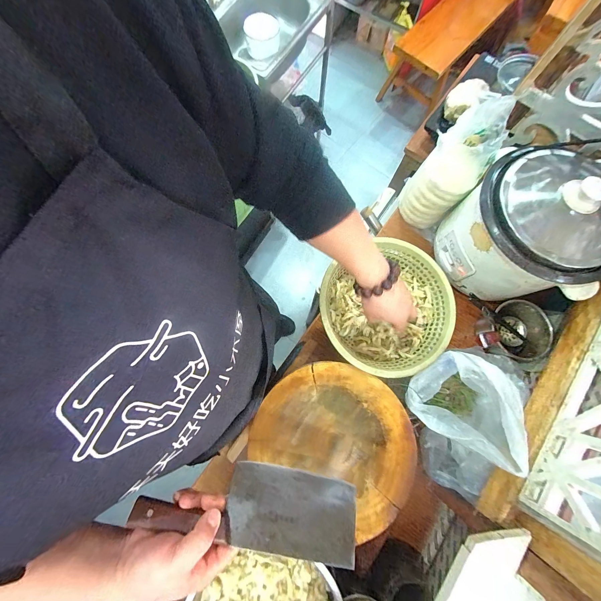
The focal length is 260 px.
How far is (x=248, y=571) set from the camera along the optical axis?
1.413 ft

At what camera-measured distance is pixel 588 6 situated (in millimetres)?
391

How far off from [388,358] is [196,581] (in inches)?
17.34

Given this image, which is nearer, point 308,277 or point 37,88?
point 37,88

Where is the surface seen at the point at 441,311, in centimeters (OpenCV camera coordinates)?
(29.5, 2.2, 55.4)

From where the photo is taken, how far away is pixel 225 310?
24.4 cm

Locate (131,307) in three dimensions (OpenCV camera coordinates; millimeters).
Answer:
(-104, 4, 163)

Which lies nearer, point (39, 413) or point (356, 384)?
point (39, 413)

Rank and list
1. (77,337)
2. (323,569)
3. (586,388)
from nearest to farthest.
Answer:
(77,337)
(323,569)
(586,388)

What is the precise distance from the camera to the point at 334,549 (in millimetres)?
343

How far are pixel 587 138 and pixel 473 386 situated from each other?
1.685 ft

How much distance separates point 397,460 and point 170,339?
18.54 inches

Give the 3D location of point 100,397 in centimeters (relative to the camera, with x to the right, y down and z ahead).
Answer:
(-13.3, 6.5, 17.5)

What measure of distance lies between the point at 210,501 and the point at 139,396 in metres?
0.228

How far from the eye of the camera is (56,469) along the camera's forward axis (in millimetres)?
166

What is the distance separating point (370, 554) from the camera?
537 mm

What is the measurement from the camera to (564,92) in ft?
1.542

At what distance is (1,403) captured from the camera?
13.5cm

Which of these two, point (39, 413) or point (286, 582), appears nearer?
point (39, 413)

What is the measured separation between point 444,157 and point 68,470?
2.269 ft

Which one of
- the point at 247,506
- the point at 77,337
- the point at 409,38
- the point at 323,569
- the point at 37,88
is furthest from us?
the point at 409,38

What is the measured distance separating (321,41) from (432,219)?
1.897 m

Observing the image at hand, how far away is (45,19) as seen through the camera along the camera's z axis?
0.393 feet
